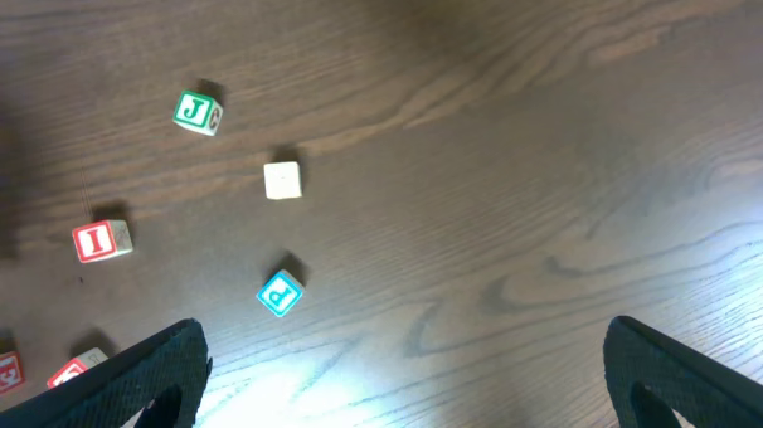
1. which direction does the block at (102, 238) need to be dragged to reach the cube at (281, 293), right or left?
Right
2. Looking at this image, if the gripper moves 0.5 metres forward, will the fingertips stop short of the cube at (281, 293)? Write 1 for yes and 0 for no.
0
